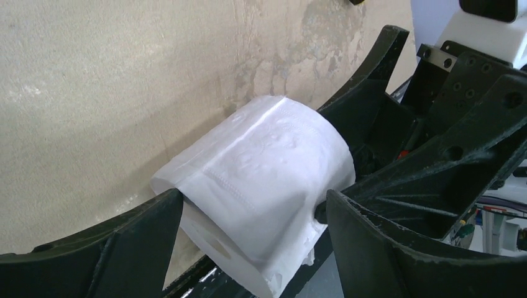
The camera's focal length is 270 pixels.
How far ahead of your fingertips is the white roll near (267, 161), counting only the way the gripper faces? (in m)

Close to 0.018m.

